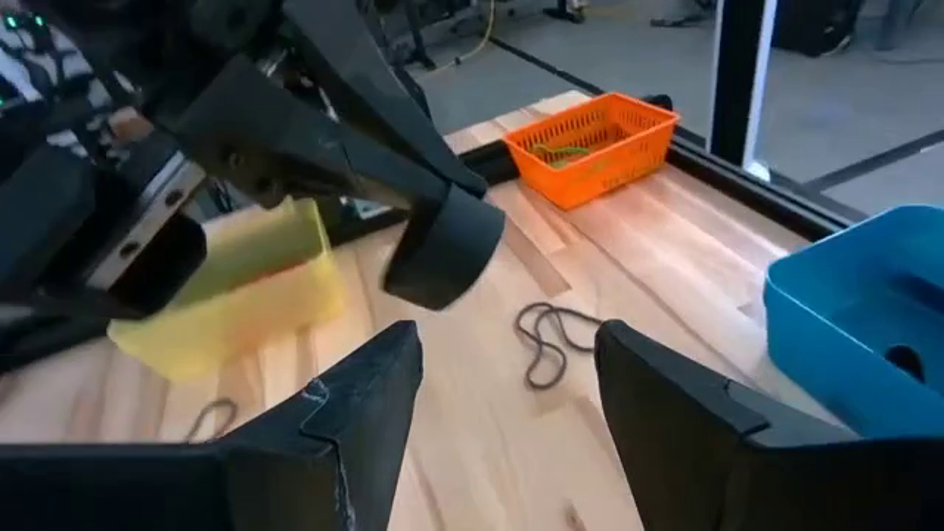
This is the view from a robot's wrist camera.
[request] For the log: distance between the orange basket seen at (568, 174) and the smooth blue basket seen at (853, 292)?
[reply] 0.237 m
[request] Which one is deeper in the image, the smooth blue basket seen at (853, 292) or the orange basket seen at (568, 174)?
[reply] the orange basket
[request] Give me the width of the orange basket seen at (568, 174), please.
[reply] 0.165 m
